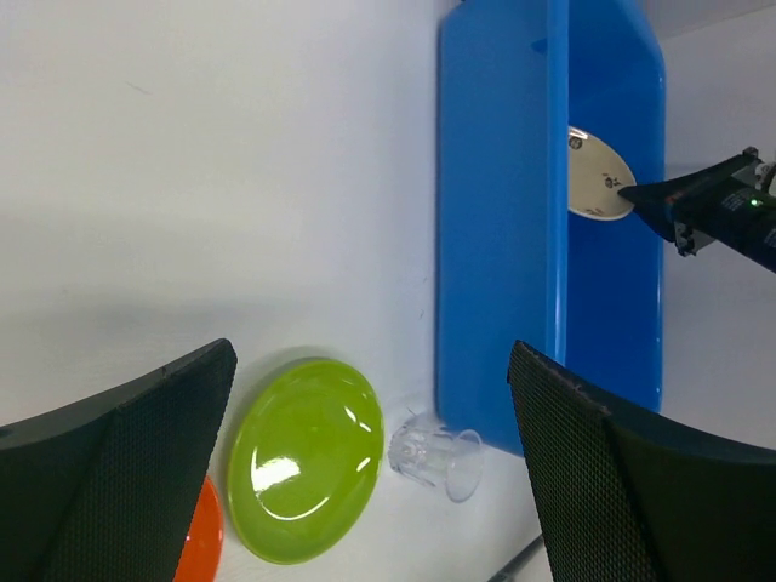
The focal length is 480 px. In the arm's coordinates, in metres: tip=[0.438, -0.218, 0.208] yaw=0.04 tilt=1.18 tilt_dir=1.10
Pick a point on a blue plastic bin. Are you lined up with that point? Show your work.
Blue plastic bin: at (542, 275)
Where the gripper would land if lowered straight down: (125, 334)
Error right in the image ~ 0.271 m
Error up in the image ~ 0.047 m
Image right, in the arm's axes = (cos(yaw), sin(yaw)) = (cos(0.04), sin(0.04)) = (0.999, 0.040)
Image up, in the arm's axes = (-sin(yaw), cos(yaw)) = (-0.040, 0.999)
Move = error right * image right + error up * image up = 0.271 * (0.999, 0.040) + 0.047 * (-0.040, 0.999) = (0.269, 0.058) m
New position = tip + move = (0.438, -0.218) + (0.269, 0.058) = (0.707, -0.160) m
Length of the move = sqrt(0.269**2 + 0.058**2) = 0.275 m
Lined up (within 0.02 m)? 0.275 >= 0.02, so no
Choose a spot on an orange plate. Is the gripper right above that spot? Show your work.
Orange plate: at (198, 564)
Where the gripper would land if lowered straight down: (125, 334)
Error right in the image ~ 0.043 m
Error up in the image ~ -0.143 m
Image right, in the arm's axes = (cos(yaw), sin(yaw)) = (cos(0.04), sin(0.04)) = (0.999, 0.040)
Image up, in the arm's axes = (-sin(yaw), cos(yaw)) = (-0.040, 0.999)
Move = error right * image right + error up * image up = 0.043 * (0.999, 0.040) + (-0.143) * (-0.040, 0.999) = (0.049, -0.141) m
New position = tip + move = (0.438, -0.218) + (0.049, -0.141) = (0.487, -0.359) m
Length of the move = sqrt(0.049**2 + (-0.141)**2) = 0.149 m
Lined up (within 0.02 m)? 0.149 >= 0.02, so no
